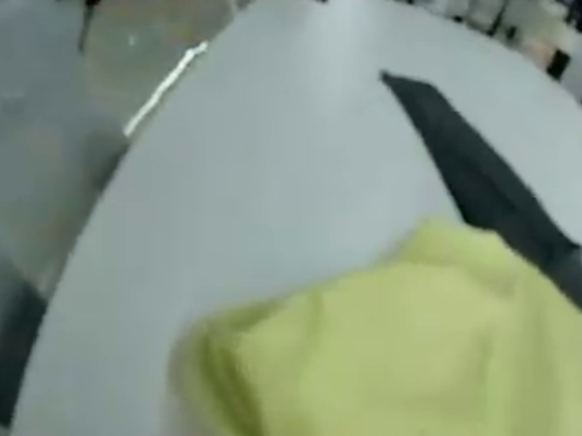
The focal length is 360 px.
(1) Work out how far the spot at 459,237 is from the camera's viewpoint.
Solution: 9.1in
(2) Which is the closer of the two, the shared yellow garment at 488,405 or the spot at 181,95?
Solution: the shared yellow garment at 488,405
(3) Compute the depth of the spot at 416,199 in camera coordinates.
Solution: 10.7in
(4) I'm wondering how far the shared yellow garment at 488,405 is from the spot at 181,95.
Solution: 14.0in
(5) Give me the depth of the spot at 327,105.
Solution: 14.2in
(6) Estimate how far from the lens the spot at 373,217 is.
Solution: 9.7in
(7) please estimate depth for the spot at 512,412
Solution: 5.9in
